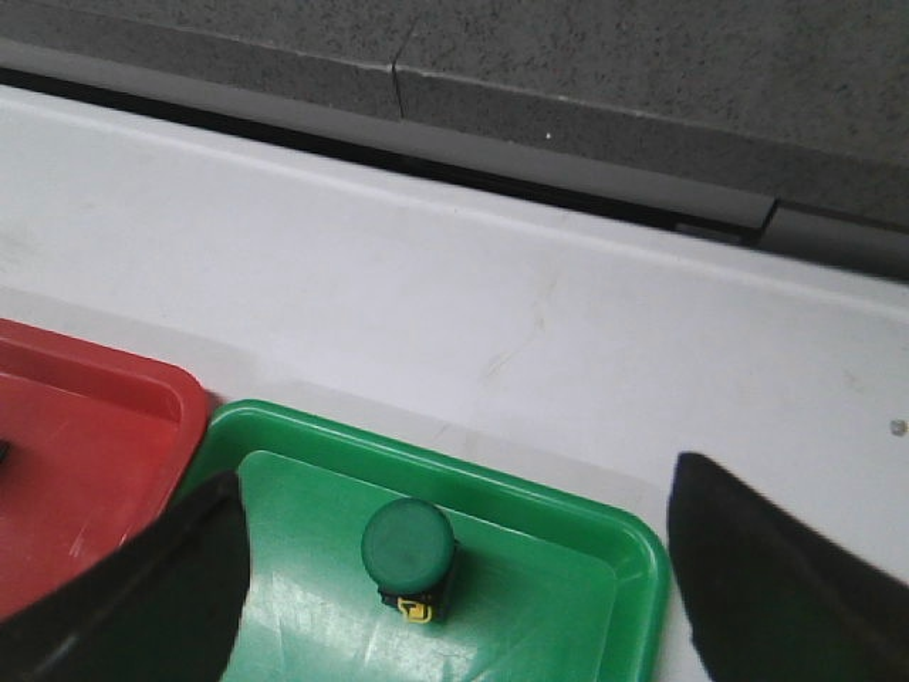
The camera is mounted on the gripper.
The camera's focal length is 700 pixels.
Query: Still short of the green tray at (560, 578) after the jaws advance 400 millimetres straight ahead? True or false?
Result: false
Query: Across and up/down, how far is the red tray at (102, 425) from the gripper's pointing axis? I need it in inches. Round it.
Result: left 8 inches / down 5 inches
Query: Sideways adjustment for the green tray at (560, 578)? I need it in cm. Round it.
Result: right 5 centimetres
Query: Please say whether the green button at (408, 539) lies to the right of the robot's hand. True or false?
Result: false
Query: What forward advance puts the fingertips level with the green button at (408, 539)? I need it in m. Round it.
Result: 0.14 metres
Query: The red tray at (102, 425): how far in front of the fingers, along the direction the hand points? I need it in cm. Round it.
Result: 26 centimetres
